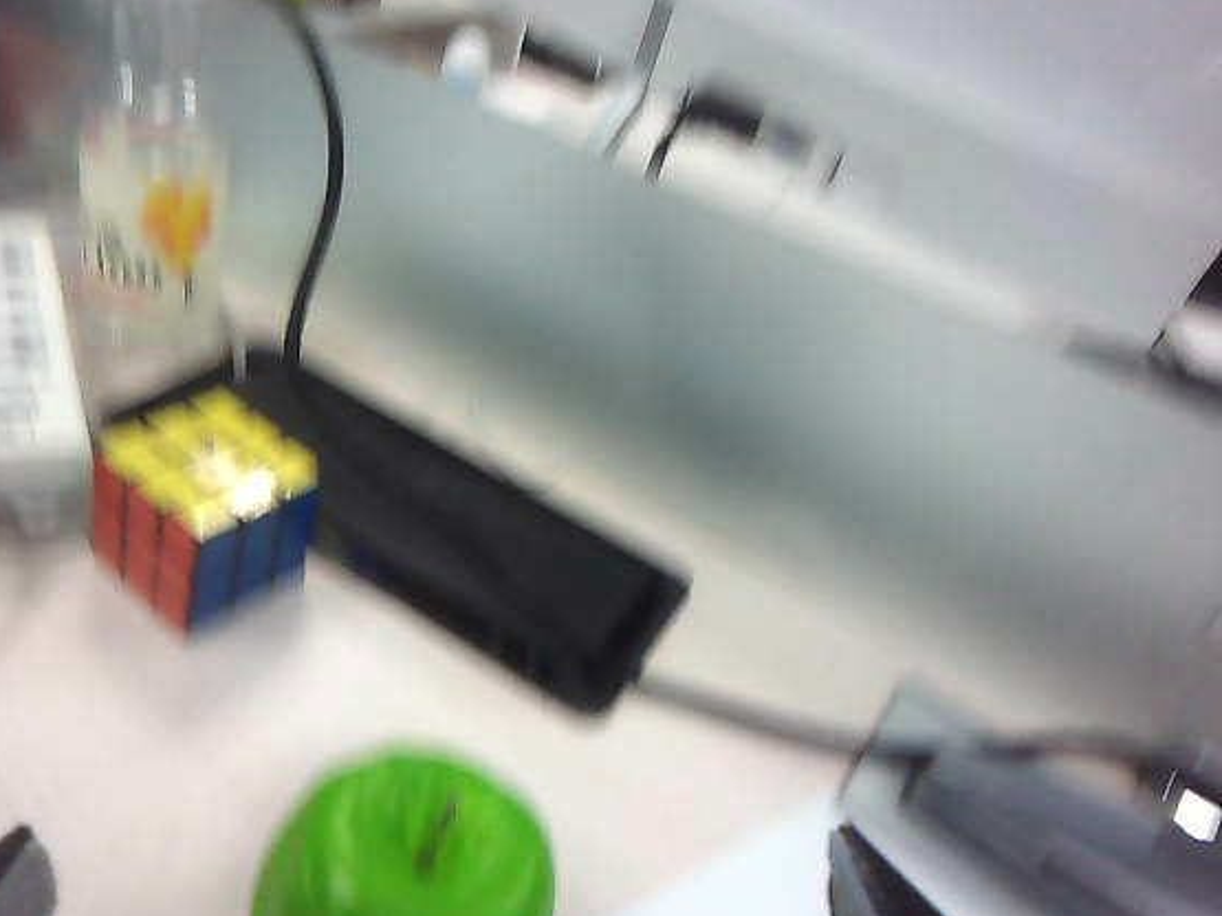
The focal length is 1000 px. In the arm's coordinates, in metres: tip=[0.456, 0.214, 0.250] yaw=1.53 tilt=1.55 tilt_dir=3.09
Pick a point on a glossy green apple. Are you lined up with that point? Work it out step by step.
Glossy green apple: at (406, 866)
Going straight down, the gripper lands: below the image
Error right in the image ≈ 0.012 m
Error up in the image ≈ 0.092 m
Image right, in the arm's axes = (cos(yaw), sin(yaw)) = (cos(1.53), sin(1.53)) = (0.041, 0.999)
Image up, in the arm's axes = (-sin(yaw), cos(yaw)) = (-0.999, 0.041)
Move = error right · image right + error up · image up = 0.012 · (0.041, 0.999) + 0.092 · (-0.999, 0.041) = (-0.091, 0.016) m
Goal = tip + move = (0.456, 0.214) + (-0.091, 0.016) = (0.365, 0.230) m
Length of the move = √((-0.091)² + 0.016²) = 0.092 m
Lined up (within 0.02 m)? 0.092 ≥ 0.02, so no
